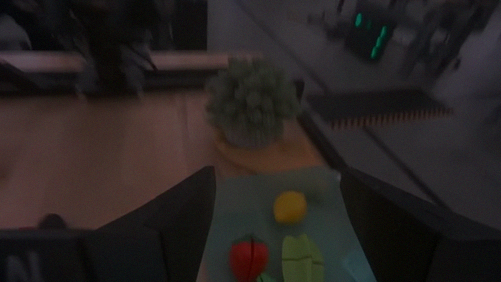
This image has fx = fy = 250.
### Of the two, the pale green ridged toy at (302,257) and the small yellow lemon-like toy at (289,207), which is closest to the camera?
the pale green ridged toy

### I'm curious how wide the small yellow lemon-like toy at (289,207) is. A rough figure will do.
4 cm

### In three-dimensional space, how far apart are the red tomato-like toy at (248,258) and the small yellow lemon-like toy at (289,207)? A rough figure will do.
9 cm

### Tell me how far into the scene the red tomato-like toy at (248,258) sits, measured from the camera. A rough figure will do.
27 cm

